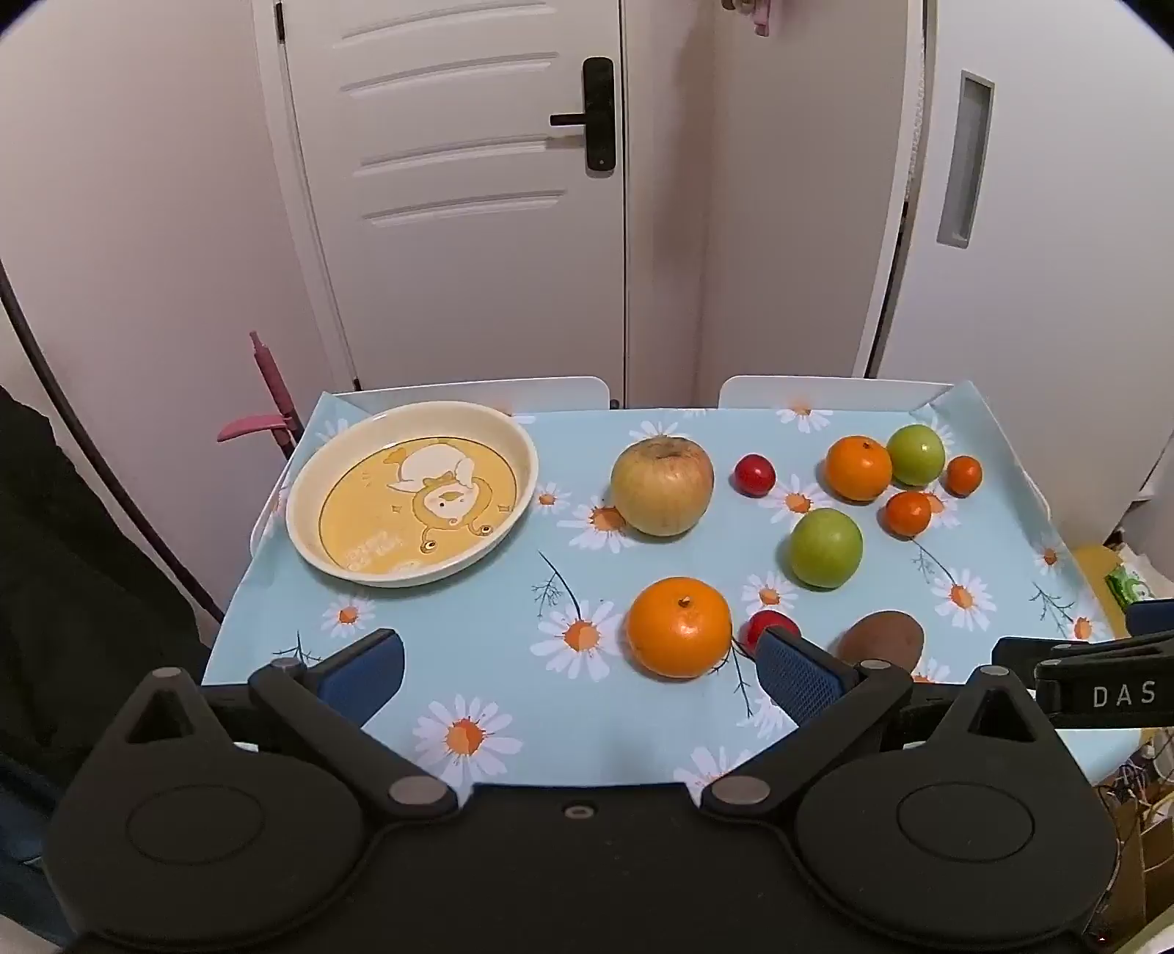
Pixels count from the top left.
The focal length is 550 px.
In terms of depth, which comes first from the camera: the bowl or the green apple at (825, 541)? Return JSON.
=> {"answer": "green apple"}
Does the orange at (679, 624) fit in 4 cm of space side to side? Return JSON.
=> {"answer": false}
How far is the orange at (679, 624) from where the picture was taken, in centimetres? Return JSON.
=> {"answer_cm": 29.7}
